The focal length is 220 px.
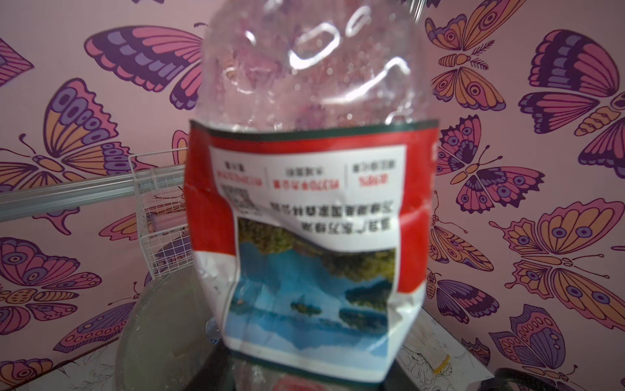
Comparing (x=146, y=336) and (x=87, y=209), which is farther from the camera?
(x=87, y=209)

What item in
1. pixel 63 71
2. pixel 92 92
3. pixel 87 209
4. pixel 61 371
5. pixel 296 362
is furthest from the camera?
pixel 61 371

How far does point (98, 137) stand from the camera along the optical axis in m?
0.357

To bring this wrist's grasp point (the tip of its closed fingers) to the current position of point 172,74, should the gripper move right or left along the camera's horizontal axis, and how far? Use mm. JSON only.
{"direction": "left", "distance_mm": 221}

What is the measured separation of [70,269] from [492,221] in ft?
3.056

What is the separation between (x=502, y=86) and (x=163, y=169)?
727mm

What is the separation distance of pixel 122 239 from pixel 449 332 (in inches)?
36.90

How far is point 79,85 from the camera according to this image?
318 millimetres

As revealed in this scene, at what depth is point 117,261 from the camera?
0.469 metres

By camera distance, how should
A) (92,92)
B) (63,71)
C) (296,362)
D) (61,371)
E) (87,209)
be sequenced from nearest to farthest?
1. (296,362)
2. (63,71)
3. (92,92)
4. (87,209)
5. (61,371)

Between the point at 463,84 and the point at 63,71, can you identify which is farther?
the point at 463,84

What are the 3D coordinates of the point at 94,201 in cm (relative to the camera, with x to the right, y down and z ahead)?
(-35.1, 1.5, 37.1)

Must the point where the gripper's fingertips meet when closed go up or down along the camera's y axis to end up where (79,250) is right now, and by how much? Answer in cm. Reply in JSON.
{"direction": "down", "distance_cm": 5.6}

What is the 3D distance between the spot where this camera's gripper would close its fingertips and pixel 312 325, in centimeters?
3.8

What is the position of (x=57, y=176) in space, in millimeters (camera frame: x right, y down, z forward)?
(-393, -23, 351)

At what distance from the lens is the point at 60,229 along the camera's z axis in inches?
15.19

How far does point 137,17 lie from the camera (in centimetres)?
32.0

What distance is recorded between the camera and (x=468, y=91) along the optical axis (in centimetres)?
52.7

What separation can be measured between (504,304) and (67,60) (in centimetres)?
98.3

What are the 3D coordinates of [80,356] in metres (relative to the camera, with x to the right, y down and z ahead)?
(-0.519, 0.363, 0.513)

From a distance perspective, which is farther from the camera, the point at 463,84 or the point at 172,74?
the point at 463,84

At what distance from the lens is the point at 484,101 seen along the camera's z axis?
1.661 feet

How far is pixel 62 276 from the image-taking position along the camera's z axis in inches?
16.59

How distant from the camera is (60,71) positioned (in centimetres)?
30.1

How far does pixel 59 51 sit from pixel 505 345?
106.6cm

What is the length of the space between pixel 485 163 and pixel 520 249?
202mm

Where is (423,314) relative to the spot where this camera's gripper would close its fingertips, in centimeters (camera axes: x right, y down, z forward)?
(38.0, 30.8, 58.8)
